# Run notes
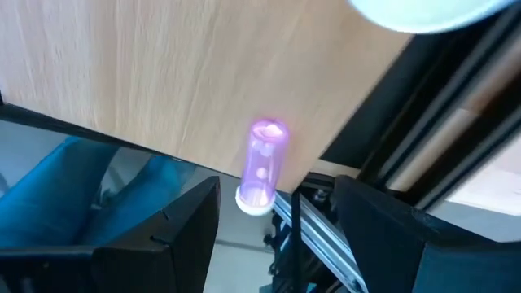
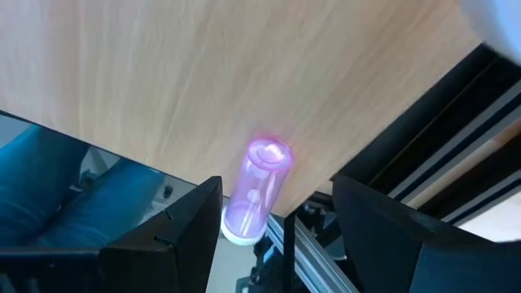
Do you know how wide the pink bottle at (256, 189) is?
2.3 cm

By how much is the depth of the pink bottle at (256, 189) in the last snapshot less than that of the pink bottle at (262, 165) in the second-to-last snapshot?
3.1 cm

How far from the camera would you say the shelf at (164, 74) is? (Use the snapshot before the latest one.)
14.7 cm

